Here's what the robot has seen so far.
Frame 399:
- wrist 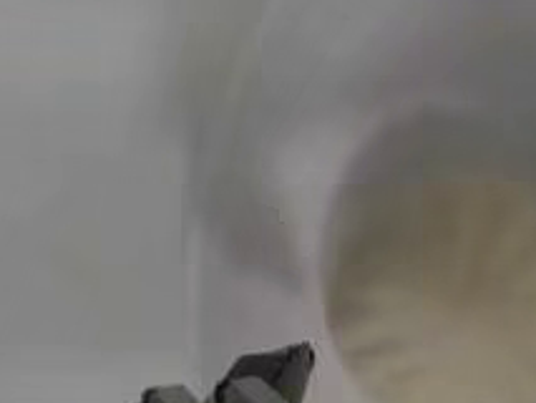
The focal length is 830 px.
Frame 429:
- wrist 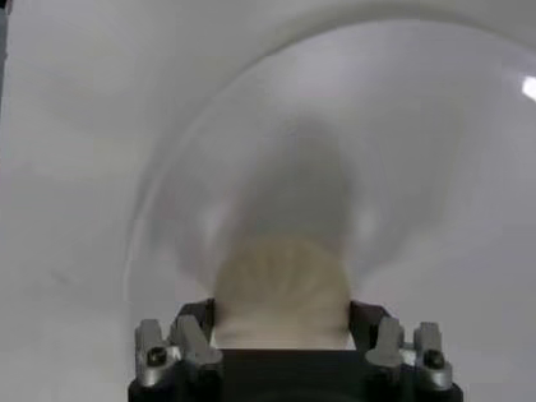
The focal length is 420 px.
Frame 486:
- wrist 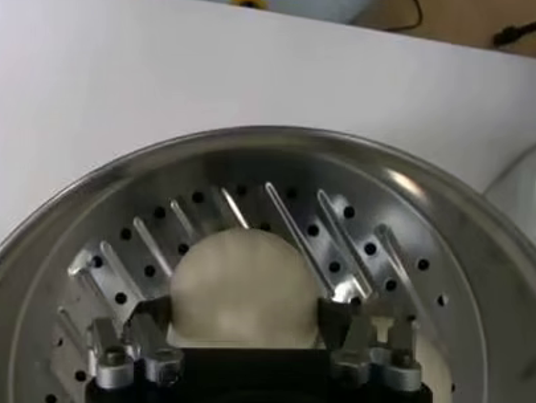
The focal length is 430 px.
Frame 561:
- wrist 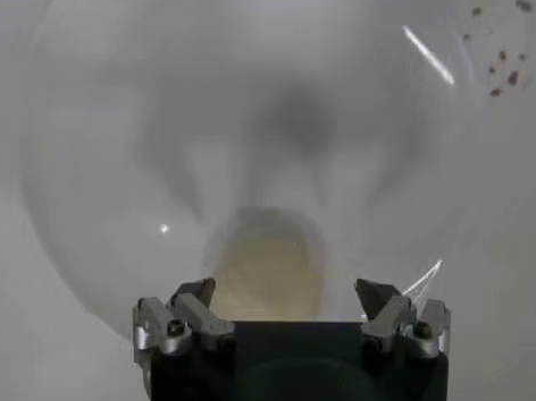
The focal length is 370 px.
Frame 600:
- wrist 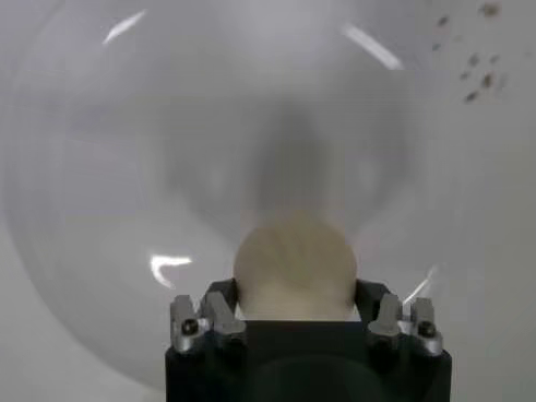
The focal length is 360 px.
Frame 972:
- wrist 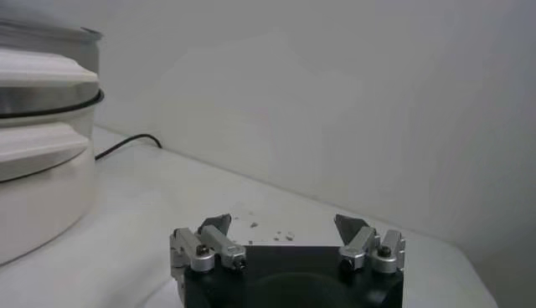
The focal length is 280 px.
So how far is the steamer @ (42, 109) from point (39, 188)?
77 mm
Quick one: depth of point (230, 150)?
563 mm
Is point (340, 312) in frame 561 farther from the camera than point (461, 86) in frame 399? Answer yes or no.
yes
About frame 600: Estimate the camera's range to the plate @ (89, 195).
262 mm
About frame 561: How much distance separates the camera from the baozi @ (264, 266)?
288 mm
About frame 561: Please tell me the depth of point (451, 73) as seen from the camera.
284 mm
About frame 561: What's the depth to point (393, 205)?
295 mm
